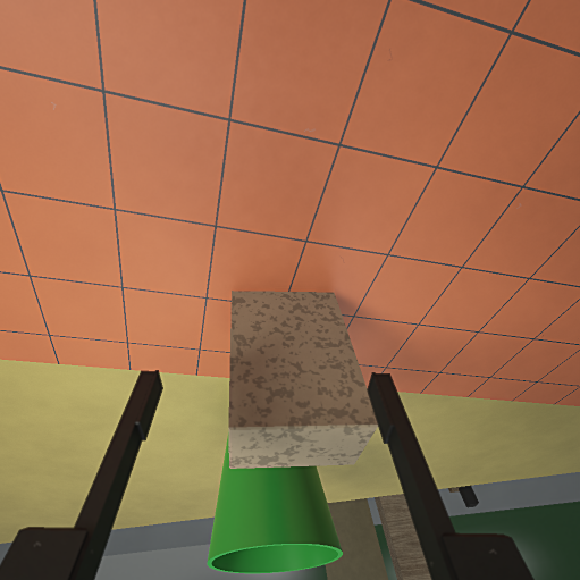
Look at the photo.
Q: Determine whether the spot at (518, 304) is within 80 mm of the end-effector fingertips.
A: no
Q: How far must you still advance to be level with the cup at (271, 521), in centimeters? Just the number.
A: 0.8
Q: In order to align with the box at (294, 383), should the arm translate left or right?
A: right
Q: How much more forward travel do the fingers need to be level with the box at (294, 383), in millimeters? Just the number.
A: 21
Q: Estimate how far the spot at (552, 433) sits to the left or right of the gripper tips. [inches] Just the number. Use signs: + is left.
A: -12.1
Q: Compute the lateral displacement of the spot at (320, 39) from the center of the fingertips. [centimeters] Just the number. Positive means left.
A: -1.9
